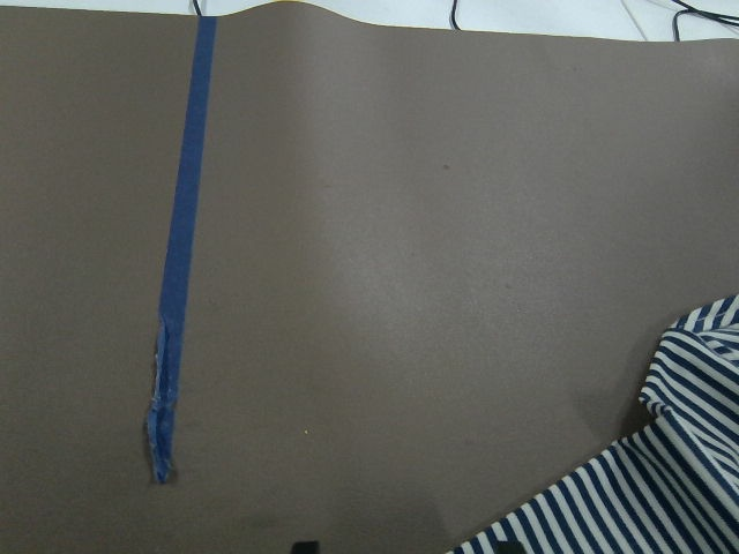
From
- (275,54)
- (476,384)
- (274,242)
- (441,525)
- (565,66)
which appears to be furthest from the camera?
(565,66)

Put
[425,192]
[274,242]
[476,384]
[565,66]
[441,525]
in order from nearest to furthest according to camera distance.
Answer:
[441,525] < [476,384] < [274,242] < [425,192] < [565,66]

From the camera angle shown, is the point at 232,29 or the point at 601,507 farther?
the point at 232,29

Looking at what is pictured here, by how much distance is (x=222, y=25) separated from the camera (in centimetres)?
30.3

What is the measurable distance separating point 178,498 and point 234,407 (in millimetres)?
33

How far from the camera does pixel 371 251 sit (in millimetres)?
232

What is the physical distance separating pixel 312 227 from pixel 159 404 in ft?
0.311

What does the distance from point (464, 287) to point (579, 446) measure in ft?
0.245

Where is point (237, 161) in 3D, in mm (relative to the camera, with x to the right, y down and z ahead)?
(-62, -56, 250)

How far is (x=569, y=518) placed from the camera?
0.180 m

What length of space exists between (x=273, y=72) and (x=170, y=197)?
99 mm

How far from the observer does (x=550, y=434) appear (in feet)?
0.645

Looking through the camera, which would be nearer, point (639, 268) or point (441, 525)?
point (441, 525)

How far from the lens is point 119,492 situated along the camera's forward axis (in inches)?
6.64

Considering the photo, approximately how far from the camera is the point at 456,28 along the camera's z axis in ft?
1.708

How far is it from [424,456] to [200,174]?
15.6cm

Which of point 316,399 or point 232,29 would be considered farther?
point 232,29

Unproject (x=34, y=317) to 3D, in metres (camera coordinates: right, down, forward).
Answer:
(-0.124, 0.014, 0.197)

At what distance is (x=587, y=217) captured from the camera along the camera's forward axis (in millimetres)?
258

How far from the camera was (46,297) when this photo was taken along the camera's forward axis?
202 mm

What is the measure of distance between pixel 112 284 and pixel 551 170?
0.211m

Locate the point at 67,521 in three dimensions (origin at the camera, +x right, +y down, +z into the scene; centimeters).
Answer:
(-9.2, 7.3, 16.3)

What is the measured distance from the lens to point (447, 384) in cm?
20.2
